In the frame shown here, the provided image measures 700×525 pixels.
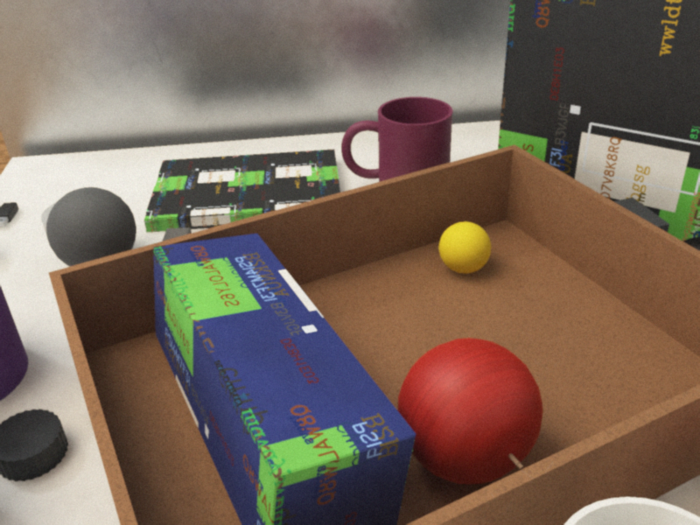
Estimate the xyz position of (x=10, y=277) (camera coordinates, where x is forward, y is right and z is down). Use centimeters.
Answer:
(62.9, -29.6, 1.3)

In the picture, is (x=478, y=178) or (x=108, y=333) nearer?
(x=108, y=333)

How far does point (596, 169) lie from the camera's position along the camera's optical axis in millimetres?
622

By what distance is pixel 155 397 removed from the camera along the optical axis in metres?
0.49

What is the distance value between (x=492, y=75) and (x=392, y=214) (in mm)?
345

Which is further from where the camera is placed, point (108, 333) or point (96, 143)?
point (96, 143)

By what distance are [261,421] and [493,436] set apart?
0.402ft

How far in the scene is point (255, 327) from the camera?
0.43 m

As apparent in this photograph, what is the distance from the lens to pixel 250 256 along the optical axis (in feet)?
1.64

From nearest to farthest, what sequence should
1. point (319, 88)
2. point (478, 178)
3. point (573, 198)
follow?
1. point (573, 198)
2. point (478, 178)
3. point (319, 88)

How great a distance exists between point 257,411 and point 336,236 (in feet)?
0.82

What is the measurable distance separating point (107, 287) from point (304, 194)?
24.4 cm

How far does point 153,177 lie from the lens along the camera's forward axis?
782 mm

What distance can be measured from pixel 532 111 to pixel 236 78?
1.202ft

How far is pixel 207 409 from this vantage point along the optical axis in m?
0.42

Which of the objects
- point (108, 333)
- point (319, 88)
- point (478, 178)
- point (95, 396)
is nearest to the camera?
point (95, 396)

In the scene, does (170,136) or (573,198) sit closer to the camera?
(573,198)

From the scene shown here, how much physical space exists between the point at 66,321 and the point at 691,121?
480 mm

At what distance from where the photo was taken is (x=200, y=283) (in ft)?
1.51

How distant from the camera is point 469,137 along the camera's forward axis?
83.7 cm

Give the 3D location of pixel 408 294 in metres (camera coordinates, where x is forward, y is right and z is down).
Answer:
(0.583, 0.047, 0.026)

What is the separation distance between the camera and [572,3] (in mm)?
565

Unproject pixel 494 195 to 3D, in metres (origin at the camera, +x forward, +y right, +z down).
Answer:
(0.652, 0.131, -0.061)
